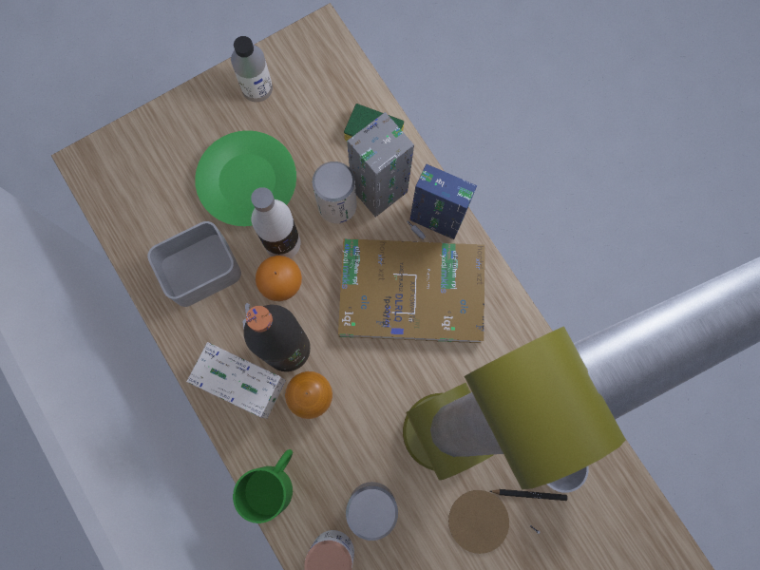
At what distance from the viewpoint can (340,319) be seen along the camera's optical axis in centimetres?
115.2

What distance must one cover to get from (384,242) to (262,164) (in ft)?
0.834

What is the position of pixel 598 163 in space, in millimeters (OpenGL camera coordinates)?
(607, 336, -1991)

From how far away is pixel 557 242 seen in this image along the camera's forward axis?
1.942m

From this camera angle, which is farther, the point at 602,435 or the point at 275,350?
the point at 275,350

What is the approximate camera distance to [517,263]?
192.9 cm

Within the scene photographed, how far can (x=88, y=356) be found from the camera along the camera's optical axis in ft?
3.857

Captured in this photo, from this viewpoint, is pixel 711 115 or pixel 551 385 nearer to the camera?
pixel 551 385

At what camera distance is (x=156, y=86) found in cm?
202.7

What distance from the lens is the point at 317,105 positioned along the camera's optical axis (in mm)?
1259

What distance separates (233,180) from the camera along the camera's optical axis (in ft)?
4.016

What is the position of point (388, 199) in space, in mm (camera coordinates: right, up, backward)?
(13, 140, -1179)

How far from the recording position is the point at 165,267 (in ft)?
3.912

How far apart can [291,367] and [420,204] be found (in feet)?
1.056

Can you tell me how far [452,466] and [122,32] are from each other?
170.8 centimetres

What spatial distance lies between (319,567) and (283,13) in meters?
1.616

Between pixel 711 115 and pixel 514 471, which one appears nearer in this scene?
pixel 514 471
